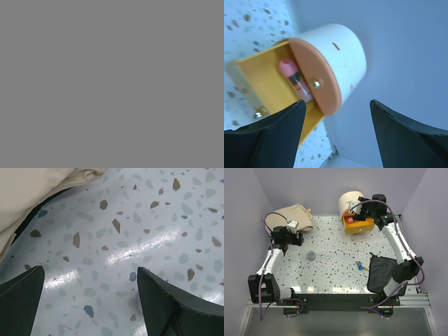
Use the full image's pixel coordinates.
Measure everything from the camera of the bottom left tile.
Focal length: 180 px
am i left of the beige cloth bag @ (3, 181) no
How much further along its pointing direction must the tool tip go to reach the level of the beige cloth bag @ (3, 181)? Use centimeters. Still 7.9 centimeters.
